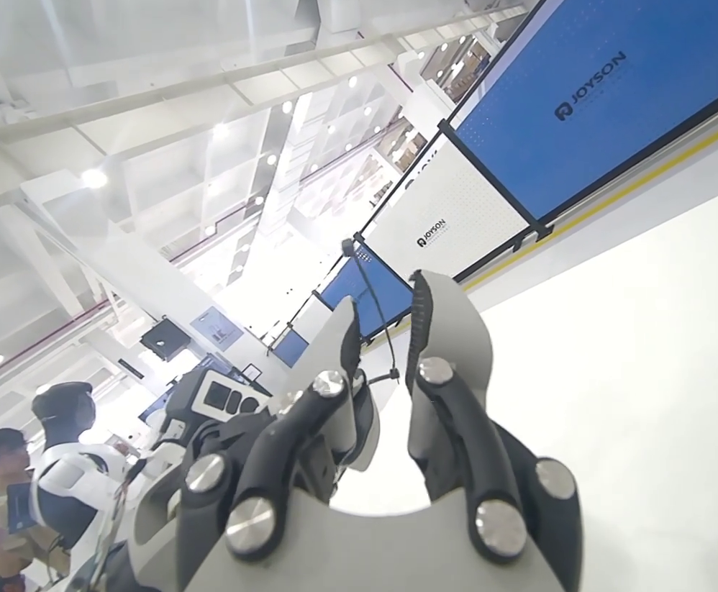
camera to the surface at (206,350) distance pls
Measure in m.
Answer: 5.78 m.
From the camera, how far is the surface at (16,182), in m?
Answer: 5.07 m.
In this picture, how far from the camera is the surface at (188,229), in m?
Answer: 7.97 m.
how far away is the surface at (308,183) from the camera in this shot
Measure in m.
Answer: 7.95 m.
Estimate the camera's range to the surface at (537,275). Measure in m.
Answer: 1.95 m.
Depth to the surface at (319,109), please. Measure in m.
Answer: 7.87 m.
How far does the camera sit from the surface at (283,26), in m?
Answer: 7.08 m.
